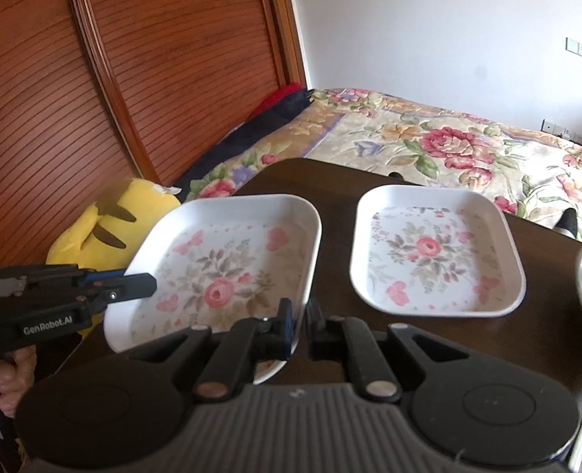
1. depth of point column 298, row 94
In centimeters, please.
108.5 centimeters
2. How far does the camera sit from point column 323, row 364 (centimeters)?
18.4 centimeters
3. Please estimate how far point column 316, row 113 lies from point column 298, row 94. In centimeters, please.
14.8 centimeters
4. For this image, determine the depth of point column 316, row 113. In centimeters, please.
102.0 centimeters
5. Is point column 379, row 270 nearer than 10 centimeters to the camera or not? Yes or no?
No
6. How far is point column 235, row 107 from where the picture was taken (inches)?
36.9 inches
